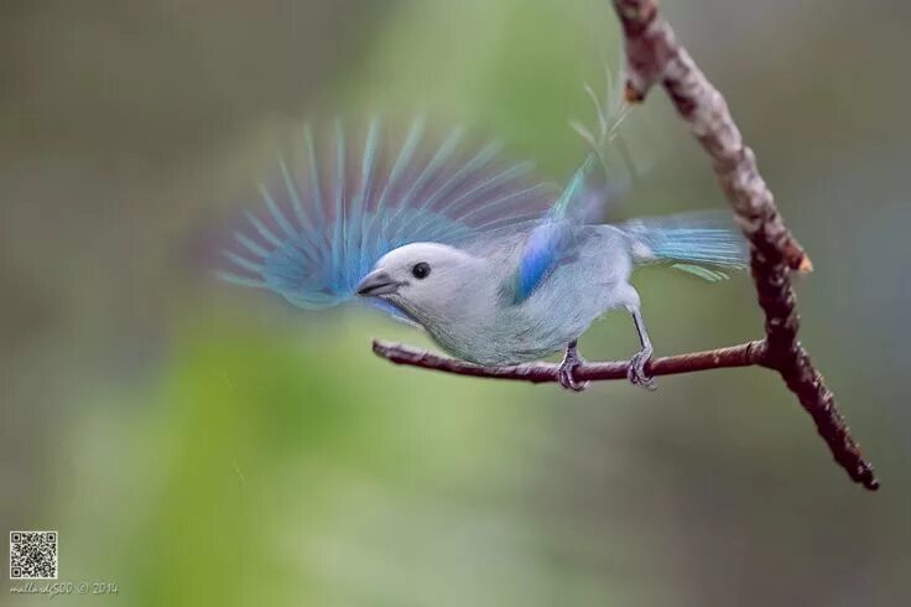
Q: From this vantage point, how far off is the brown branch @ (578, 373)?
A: 63.8 cm.
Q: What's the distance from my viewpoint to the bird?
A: 61.6 cm or so.
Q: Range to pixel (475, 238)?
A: That's 61.9 cm.
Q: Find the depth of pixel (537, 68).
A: Roughly 74.4 cm from the viewpoint.
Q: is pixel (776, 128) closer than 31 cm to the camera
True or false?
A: false
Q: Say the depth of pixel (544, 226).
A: Pixel (544, 226) sits about 59.8 cm away.
